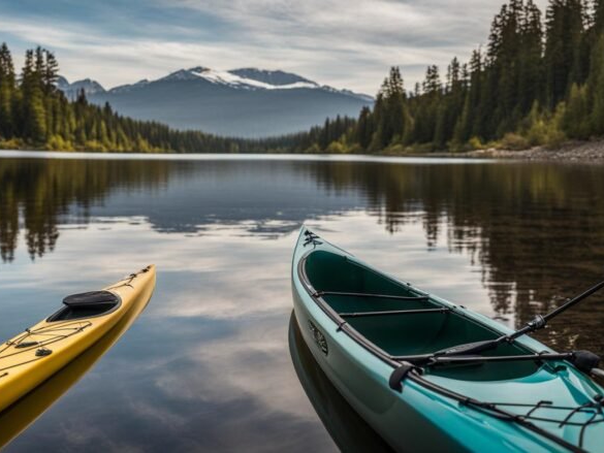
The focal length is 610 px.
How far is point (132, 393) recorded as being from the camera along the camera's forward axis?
816 centimetres

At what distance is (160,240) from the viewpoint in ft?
66.7

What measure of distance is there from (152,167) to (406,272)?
6529 centimetres

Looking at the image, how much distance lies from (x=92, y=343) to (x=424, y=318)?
5087mm

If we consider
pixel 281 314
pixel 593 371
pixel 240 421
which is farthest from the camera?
pixel 281 314

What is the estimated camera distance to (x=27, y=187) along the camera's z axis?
38.8 meters

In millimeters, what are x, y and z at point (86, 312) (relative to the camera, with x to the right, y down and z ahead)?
(-3688, 1465, 10398)

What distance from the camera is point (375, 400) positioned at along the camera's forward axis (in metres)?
6.42

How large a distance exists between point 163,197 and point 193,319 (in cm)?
2515

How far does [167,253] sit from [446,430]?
13818 mm

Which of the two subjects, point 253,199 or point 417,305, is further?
point 253,199

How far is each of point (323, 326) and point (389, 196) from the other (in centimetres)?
2942

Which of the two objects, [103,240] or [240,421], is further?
[103,240]

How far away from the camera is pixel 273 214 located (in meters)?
28.8

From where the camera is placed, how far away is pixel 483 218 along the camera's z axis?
84.6 feet

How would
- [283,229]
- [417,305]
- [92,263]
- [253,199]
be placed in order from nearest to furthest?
[417,305] < [92,263] < [283,229] < [253,199]

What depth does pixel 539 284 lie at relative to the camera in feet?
45.5

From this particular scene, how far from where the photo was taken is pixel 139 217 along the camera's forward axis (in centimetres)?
2647

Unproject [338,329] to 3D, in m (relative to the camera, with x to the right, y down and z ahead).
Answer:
(0.44, 1.26, 7.51)

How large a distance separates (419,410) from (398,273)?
9.98m

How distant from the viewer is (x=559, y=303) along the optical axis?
12.2m

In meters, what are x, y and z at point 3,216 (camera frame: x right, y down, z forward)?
(-12.23, -0.42, 24.83)

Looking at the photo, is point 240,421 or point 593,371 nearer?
point 593,371
